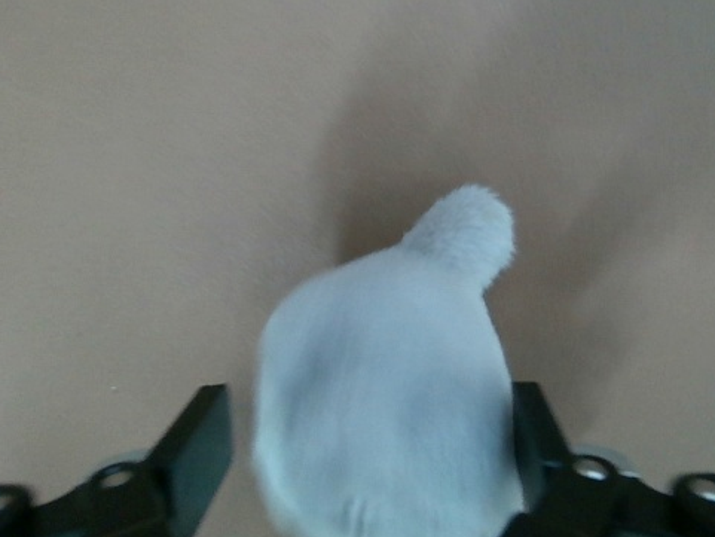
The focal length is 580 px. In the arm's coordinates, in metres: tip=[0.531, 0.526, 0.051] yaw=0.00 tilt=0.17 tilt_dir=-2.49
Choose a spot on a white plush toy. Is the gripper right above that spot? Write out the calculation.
White plush toy: pixel (391, 406)
Going straight down, the gripper lands at: (370, 400)
Offset right in the picture: about 0.010 m
Offset up in the picture: about 0.014 m
Picture right, in the arm's axes = (cos(yaw), sin(yaw)) = (cos(0.00), sin(0.00)) = (1.000, 0.000)
Picture up, in the arm's axes = (-sin(yaw), cos(yaw)) = (0.000, 1.000)
Move = offset right * picture right + offset up * picture up = 0.010 * (1.000, 0.000) + 0.014 * (0.000, 1.000) = (0.010, 0.014) m
Target = tip + move = (0.531, 0.526) + (0.010, 0.014) = (0.541, 0.540) m
Length of the move = sqrt(0.010^2 + 0.014^2) = 0.017 m
Lined up (within 0.02 m)? 0.017 < 0.02, so yes
